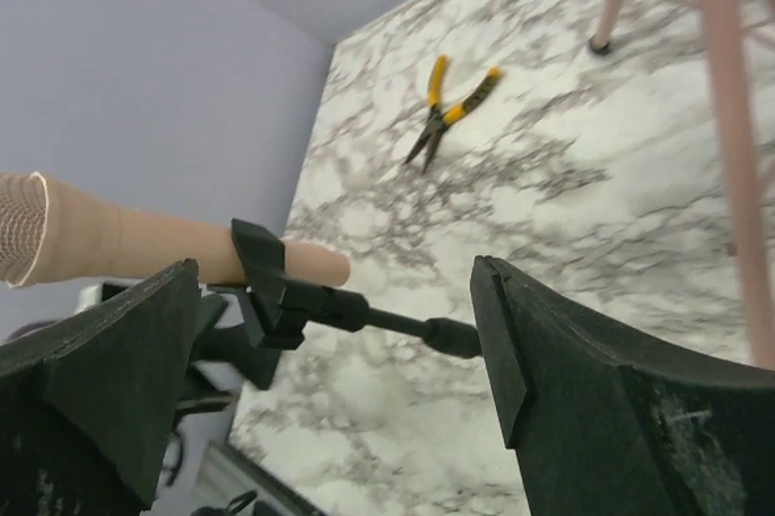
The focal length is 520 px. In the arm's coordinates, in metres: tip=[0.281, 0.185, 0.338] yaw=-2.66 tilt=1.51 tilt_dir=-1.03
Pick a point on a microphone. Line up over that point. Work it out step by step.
Microphone: pixel (25, 231)
Spot straight below the gripper: (742, 425)
Gap right in the picture ≈ -0.109 m
Gap up in the picture ≈ 0.039 m
Picture right, in the arm's axes = (cos(yaw), sin(yaw)) = (cos(-2.66), sin(-2.66)) = (-0.886, -0.463)
Picture up, in the arm's axes = (-sin(yaw), cos(yaw)) = (0.463, -0.886)
Move = gap right · picture right + gap up · picture up = -0.109 · (-0.886, -0.463) + 0.039 · (0.463, -0.886) = (0.115, 0.016) m
New position = tip + move = (0.281, 0.185) + (0.115, 0.016) = (0.396, 0.201) m
Length of the move = √(0.115² + 0.016²) = 0.116 m
Lined up already (within 0.02 m)? 0.116 ≥ 0.02, so no
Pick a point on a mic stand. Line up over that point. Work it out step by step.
Mic stand: pixel (279, 303)
Spot straight below the gripper: (742, 425)
Gap right in the picture ≈ -0.097 m
Gap up in the picture ≈ 0.036 m
Picture right, in the arm's axes = (cos(yaw), sin(yaw)) = (cos(-2.66), sin(-2.66)) = (-0.886, -0.463)
Picture up, in the arm's axes = (-sin(yaw), cos(yaw)) = (0.463, -0.886)
Move = gap right · picture right + gap up · picture up = -0.097 · (-0.886, -0.463) + 0.036 · (0.463, -0.886) = (0.103, 0.013) m
New position = tip + move = (0.281, 0.185) + (0.103, 0.013) = (0.384, 0.198) m
Length of the move = √(0.103² + 0.013²) = 0.104 m
Lined up already (within 0.02 m)? 0.104 ≥ 0.02, so no
